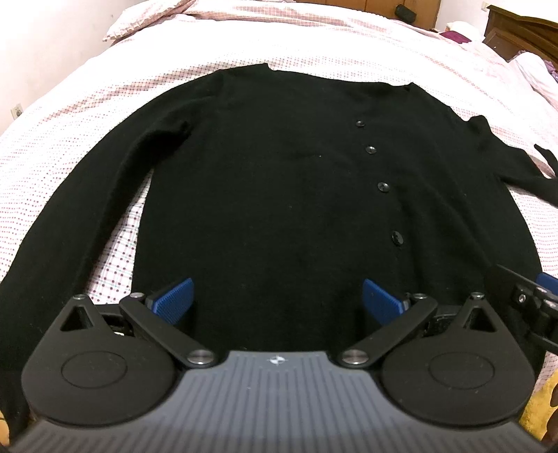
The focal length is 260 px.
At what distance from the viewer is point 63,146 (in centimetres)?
26.6

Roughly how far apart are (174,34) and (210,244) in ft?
2.610

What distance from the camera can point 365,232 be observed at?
0.662 feet

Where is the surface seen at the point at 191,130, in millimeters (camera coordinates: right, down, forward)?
(-96, -103, 266)

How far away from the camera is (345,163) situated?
0.250 meters

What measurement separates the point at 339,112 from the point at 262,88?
0.118 meters

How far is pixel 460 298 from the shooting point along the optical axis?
17.2cm

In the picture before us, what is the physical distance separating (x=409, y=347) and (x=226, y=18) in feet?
3.567

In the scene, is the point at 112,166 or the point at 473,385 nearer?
the point at 473,385

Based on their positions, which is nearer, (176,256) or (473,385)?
(473,385)

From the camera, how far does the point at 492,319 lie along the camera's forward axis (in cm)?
6.8

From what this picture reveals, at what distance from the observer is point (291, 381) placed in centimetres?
5.4

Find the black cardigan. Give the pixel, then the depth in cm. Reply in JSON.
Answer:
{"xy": [296, 182], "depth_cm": 22.9}

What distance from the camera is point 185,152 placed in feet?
0.806

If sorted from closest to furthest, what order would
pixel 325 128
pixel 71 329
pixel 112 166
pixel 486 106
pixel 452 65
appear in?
1. pixel 71 329
2. pixel 112 166
3. pixel 325 128
4. pixel 486 106
5. pixel 452 65

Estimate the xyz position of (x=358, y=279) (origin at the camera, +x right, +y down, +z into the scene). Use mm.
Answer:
(55, 39, 176)

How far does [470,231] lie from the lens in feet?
0.681

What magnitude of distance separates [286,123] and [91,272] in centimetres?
25.1
